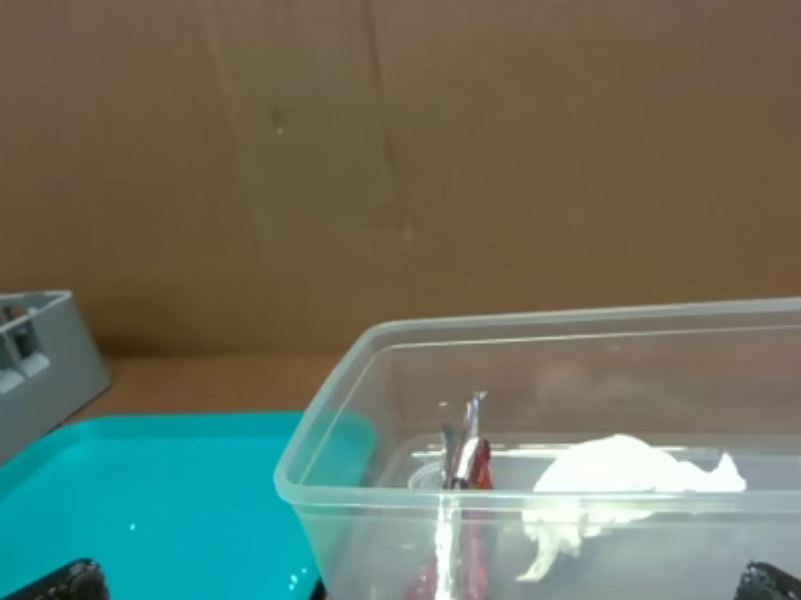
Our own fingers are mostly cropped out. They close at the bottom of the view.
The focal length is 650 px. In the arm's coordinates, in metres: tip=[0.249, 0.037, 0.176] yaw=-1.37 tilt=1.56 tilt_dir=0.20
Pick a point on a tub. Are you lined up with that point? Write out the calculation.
Tub: at (685, 332)
Spot straight below the gripper: below the image
Error right in the image ≈ 0.147 m
Error up in the image ≈ 0.292 m
Image right, in the arm's axes = (cos(yaw), sin(yaw)) = (cos(-1.37), sin(-1.37)) = (0.199, -0.980)
Image up, in the arm's axes = (-sin(yaw), cos(yaw)) = (0.980, 0.199)
Move = error right × image right + error up × image up = 0.147 × (0.199, -0.980) + 0.292 × (0.980, 0.199) = (0.315, -0.086) m
Goal = tip + move = (0.249, 0.037) + (0.315, -0.086) = (0.564, -0.049) m
Length of the move = √(0.315² + (-0.086)²) = 0.327 m
Lined up (within 0.02 m)? 0.327 ≥ 0.02, so no
